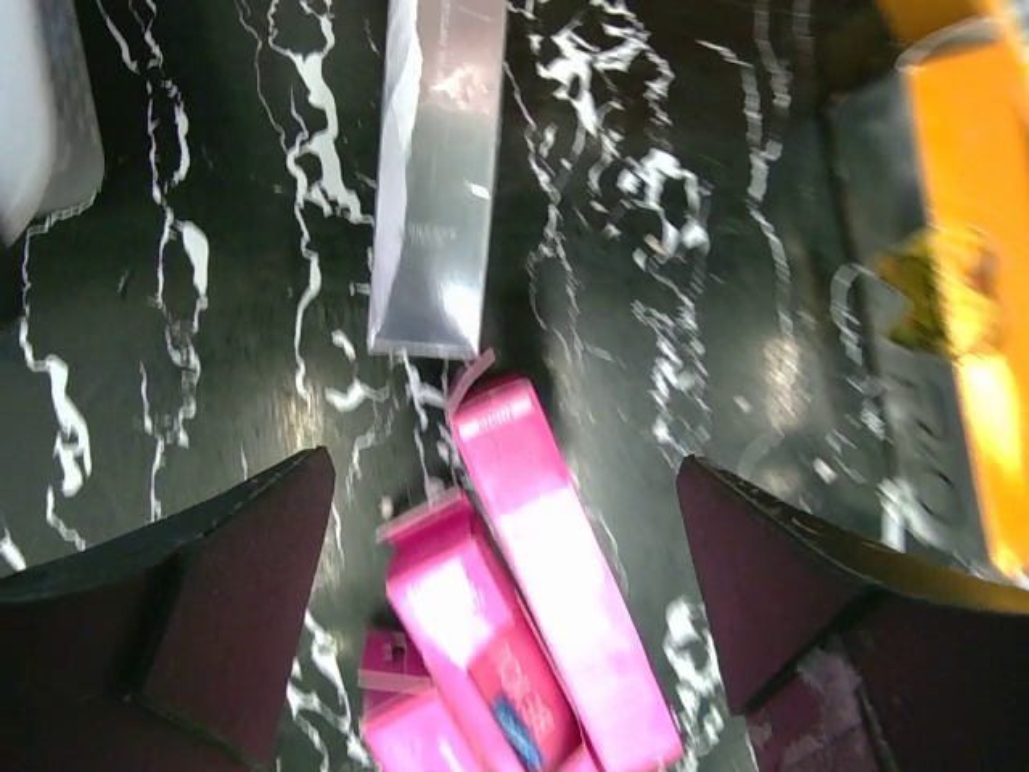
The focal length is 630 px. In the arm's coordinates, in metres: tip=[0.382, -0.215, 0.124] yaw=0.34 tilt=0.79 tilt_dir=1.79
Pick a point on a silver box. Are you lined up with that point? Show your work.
Silver box: pixel (444, 44)
Where the gripper would land, going straight down: (486, 430)
Error right in the image ≈ -0.015 m
Error up in the image ≈ 0.123 m
Image right, in the arm's axes = (cos(yaw), sin(yaw)) = (cos(0.34), sin(0.34)) = (0.943, 0.333)
Image up, in the arm's axes = (-sin(yaw), cos(yaw)) = (-0.333, 0.943)
Move = error right × image right + error up × image up = -0.015 × (0.943, 0.333) + 0.123 × (-0.333, 0.943) = (-0.055, 0.111) m
New position = tip + move = (0.382, -0.215) + (-0.055, 0.111) = (0.327, -0.104) m
Distance to move = √((-0.055)² + 0.111²) = 0.124 m
Lined up (within 0.02 m)? 0.124 ≥ 0.02, so no
